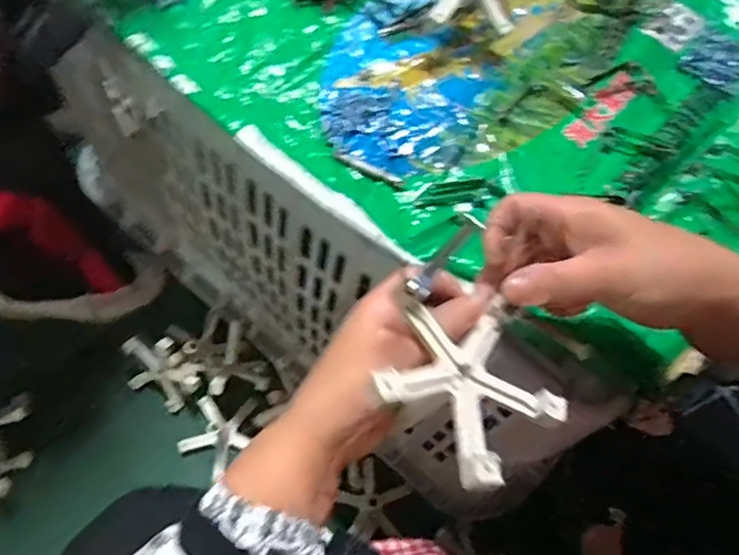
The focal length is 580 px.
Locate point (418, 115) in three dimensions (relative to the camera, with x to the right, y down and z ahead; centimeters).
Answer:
(4.1, -13.6, 48.5)

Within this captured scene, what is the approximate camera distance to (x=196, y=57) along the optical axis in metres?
0.489

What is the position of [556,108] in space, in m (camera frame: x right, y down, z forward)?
(0.162, -0.146, 0.497)

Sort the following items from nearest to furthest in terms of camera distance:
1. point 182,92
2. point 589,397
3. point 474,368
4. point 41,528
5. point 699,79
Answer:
1. point 474,368
2. point 589,397
3. point 182,92
4. point 699,79
5. point 41,528

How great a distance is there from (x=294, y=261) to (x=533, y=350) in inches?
9.37

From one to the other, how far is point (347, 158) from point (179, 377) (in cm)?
42.3

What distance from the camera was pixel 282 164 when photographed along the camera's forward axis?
44.4 cm

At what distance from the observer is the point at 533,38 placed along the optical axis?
0.529m

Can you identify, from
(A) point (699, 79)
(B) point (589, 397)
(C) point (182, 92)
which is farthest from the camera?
(A) point (699, 79)

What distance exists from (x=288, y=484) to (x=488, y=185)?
0.919 feet

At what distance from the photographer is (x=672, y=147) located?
46.6 centimetres

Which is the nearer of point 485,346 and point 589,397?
point 485,346

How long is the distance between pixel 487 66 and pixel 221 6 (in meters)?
0.245

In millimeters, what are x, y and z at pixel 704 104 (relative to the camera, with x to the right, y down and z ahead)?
(293, -151, 504)

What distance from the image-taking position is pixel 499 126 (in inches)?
19.18

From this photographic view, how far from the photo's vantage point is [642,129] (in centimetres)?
48.3

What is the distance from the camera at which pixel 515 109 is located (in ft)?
1.619

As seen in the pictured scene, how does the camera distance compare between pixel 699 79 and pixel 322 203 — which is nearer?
pixel 322 203

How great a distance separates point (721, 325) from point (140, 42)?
469 mm

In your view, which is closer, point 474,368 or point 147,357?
point 474,368

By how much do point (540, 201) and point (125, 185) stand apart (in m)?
0.638

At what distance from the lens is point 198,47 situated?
0.495 m

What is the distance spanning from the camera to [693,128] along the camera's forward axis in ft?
1.613
